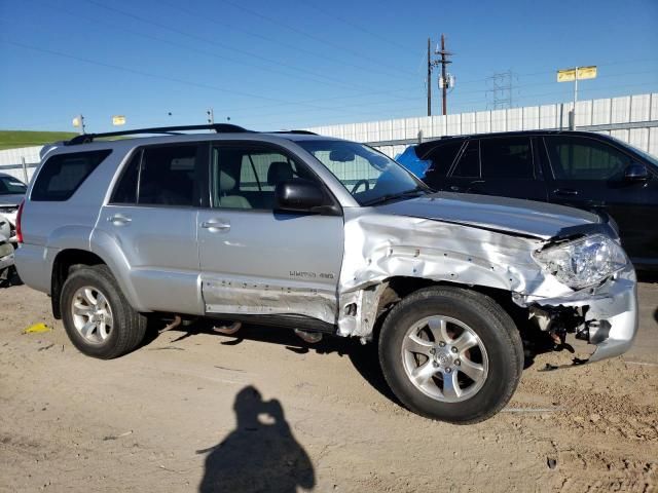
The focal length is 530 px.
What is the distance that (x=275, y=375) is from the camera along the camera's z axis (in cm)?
422

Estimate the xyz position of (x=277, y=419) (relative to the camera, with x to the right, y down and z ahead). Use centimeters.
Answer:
(-35, 115, 352)

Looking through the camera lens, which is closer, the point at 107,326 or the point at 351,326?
the point at 351,326

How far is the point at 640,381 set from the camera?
3820mm

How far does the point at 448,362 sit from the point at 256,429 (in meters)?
1.30

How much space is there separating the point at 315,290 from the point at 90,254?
228 centimetres

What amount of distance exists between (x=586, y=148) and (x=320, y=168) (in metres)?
3.89

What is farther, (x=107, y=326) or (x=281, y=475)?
(x=107, y=326)

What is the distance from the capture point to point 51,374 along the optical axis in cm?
446

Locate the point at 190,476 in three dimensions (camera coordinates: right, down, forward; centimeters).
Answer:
(-76, 126, 291)

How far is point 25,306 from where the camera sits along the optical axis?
676 cm

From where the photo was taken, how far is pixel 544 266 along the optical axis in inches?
119

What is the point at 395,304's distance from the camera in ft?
11.6

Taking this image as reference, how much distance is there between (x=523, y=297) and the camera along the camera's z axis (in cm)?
300

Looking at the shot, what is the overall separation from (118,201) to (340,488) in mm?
3007

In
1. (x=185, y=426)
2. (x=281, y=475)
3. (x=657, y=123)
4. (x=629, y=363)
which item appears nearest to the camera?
(x=281, y=475)

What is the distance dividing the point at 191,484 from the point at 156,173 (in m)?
2.53

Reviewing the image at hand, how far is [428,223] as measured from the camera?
130 inches

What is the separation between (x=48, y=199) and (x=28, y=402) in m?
1.86

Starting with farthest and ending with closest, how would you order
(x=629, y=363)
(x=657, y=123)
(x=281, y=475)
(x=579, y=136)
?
1. (x=657, y=123)
2. (x=579, y=136)
3. (x=629, y=363)
4. (x=281, y=475)

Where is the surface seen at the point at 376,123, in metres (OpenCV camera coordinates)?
(1.34, -3.44, 14.80)

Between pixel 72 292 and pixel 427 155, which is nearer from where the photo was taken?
pixel 72 292

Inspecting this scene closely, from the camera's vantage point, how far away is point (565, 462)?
290 centimetres
